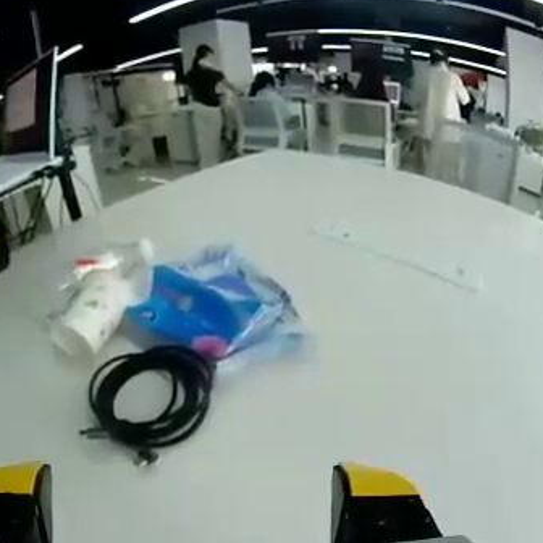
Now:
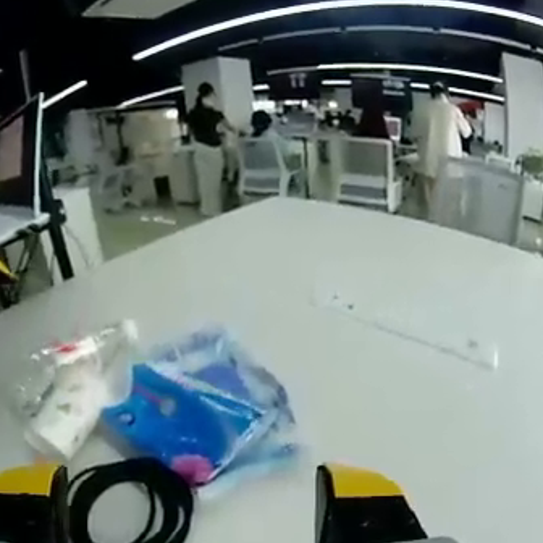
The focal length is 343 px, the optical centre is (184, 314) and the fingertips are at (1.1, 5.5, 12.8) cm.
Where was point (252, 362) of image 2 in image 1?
[260, 274]
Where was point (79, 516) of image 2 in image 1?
[106, 400]
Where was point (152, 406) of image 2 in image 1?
[171, 304]
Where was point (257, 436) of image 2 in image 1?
[266, 323]
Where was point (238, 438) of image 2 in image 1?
[250, 321]
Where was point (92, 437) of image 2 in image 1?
[116, 334]
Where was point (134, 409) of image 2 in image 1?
[155, 308]
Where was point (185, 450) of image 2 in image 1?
[203, 332]
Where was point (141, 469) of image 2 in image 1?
[162, 358]
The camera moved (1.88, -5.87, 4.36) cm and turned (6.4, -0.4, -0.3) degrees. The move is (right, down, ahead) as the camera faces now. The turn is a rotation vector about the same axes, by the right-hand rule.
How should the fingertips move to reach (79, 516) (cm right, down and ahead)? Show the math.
In image 1: (106, 400)
Lens distortion: too large to triangulate
Depth by eye: about 23.5 cm
Right of the camera: about -8.5 cm
Down from the camera: about 16.5 cm
Offset = (right, down, depth) - fingertips = (-8.5, 16.5, 23.5) - (1.1, 5.5, 12.8) = (-9.6, 11.0, 10.7) cm
Is that point where the fingertips would close? no
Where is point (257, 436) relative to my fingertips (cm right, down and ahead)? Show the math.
In image 1: (266, 323)
Lens distortion: too large to triangulate
Depth by eye: about 27.6 cm
Right of the camera: about 6.3 cm
Down from the camera: about 10.5 cm
Offset = (right, down, depth) - fingertips = (6.3, 10.5, 27.6) - (1.1, 5.5, 12.8) = (5.2, 5.0, 14.8) cm
Is that point where the fingertips would close? no
